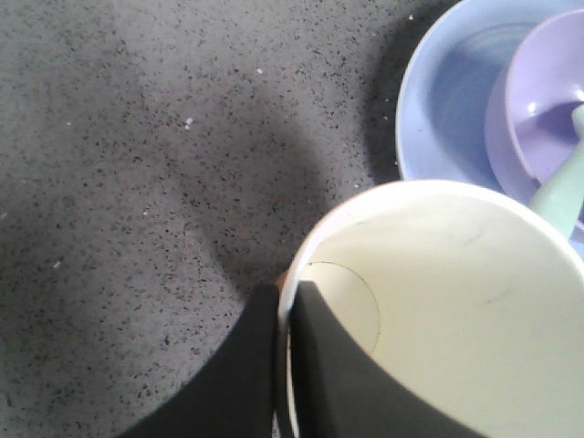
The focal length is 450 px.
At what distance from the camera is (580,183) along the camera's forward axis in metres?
0.216

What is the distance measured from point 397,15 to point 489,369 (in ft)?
0.773

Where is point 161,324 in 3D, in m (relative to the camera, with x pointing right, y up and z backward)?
(-0.062, -0.064, -0.234)

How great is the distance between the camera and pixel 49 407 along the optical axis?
0.716ft

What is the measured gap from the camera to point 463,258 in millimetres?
146

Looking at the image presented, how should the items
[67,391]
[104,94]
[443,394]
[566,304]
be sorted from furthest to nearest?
[104,94] → [67,391] → [443,394] → [566,304]

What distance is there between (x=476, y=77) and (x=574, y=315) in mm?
199

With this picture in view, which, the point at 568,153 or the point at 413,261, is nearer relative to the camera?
the point at 413,261

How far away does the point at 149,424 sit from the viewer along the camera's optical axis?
0.202ft

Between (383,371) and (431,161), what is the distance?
0.682 ft

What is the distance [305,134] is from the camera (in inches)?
10.62

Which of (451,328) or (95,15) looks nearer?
(451,328)

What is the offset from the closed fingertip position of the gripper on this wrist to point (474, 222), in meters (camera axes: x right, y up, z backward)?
(0.056, 0.024, -0.011)

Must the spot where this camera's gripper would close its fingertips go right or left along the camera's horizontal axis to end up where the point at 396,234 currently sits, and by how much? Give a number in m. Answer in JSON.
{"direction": "right", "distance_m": 0.039}

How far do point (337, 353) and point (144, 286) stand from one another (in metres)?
0.176

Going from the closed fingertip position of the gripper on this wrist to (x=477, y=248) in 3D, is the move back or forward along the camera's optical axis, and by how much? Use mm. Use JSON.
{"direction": "forward", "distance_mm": 19}

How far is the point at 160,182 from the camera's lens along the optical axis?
0.826ft

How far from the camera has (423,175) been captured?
0.852 ft

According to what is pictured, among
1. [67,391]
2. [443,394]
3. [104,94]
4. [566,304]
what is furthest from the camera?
[104,94]

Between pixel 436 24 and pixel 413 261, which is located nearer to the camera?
pixel 413 261

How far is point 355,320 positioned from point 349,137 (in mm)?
122

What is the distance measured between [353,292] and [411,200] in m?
0.076

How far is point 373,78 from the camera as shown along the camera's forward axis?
28.4 cm

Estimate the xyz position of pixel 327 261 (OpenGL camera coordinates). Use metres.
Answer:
(0.019, -0.025, -0.188)

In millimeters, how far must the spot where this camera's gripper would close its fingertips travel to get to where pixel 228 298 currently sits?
126

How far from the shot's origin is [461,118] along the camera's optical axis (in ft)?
0.911

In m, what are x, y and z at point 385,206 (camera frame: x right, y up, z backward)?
(0.030, -0.002, -0.132)
